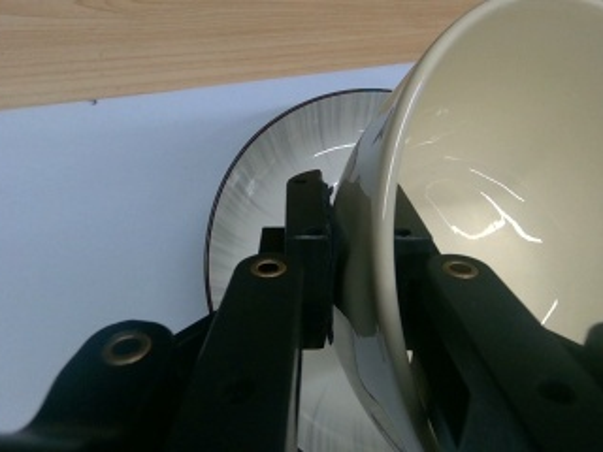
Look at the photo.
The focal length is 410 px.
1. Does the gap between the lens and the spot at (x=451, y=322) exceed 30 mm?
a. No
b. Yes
b
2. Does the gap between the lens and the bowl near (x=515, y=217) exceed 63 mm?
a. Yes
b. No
a
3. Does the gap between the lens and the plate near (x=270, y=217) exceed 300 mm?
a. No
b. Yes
a
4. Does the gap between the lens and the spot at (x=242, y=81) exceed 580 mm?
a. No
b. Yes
a
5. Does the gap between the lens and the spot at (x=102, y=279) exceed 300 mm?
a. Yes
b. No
b
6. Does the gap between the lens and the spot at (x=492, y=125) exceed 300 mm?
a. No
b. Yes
a
